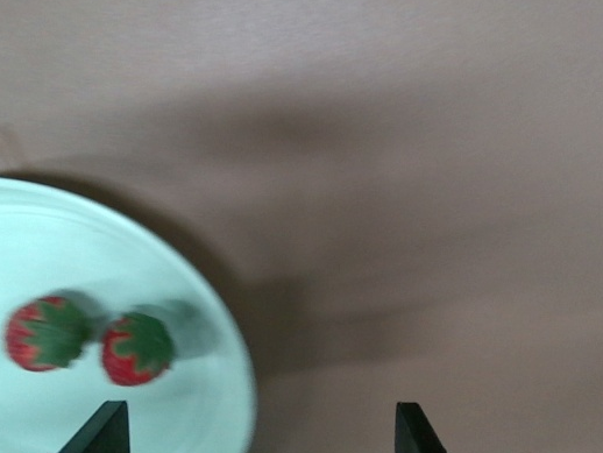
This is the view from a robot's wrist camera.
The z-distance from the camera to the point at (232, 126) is 19 cm.
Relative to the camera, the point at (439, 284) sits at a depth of 21 cm.
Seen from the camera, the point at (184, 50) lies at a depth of 18 cm.
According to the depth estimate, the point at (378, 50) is 18 cm from the camera.
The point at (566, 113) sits 19 cm from the camera.
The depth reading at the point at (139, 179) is 19 cm.
